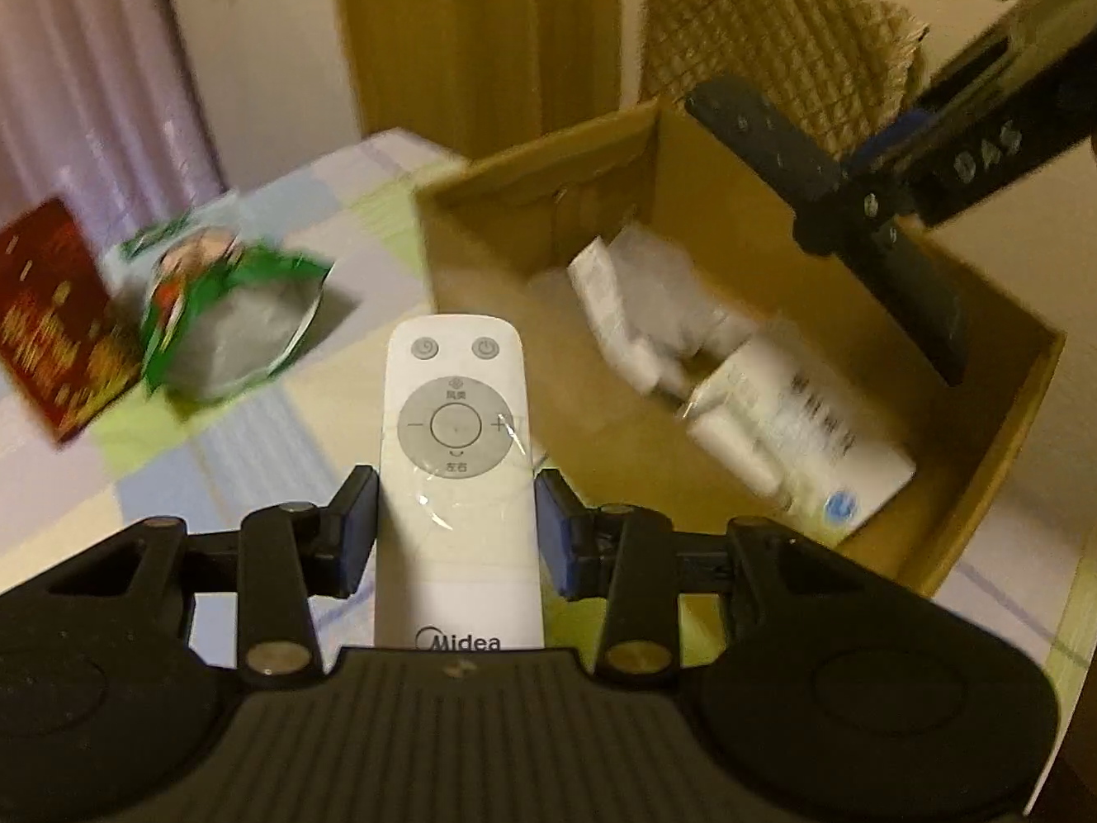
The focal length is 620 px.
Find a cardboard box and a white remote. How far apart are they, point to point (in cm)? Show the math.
Cardboard box: at (531, 205), depth ≈ 39.0 cm
White remote: at (457, 533), depth ≈ 13.5 cm
Gap in the image plane ≈ 13.5 cm
Depth gap = 39.0 - 13.5 = 25.5 cm
Distance = √(gap in the image plane² + depth gap²) = √(13.5² + 25.5²) = 28.9 cm
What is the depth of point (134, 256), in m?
0.506
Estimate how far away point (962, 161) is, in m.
0.118
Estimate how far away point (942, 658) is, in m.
0.047
